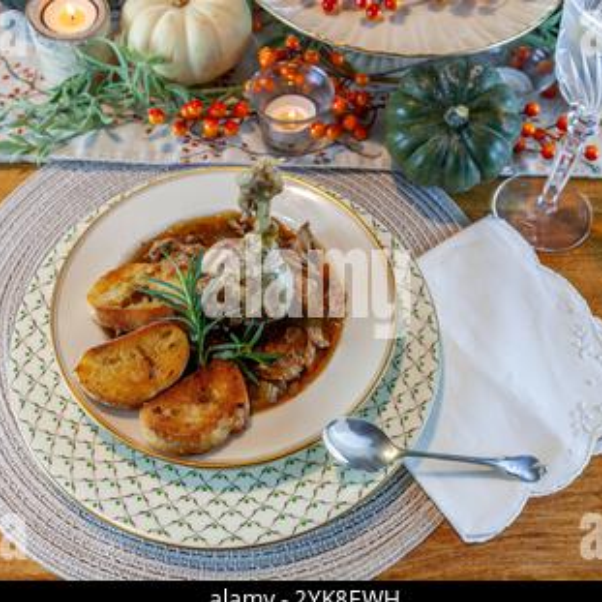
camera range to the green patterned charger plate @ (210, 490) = 722 millimetres
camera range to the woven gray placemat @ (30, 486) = 746 millimetres
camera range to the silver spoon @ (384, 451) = 732 millimetres
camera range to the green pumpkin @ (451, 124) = 854 millimetres
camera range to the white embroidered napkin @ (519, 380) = 791 millimetres
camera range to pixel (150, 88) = 917 millimetres
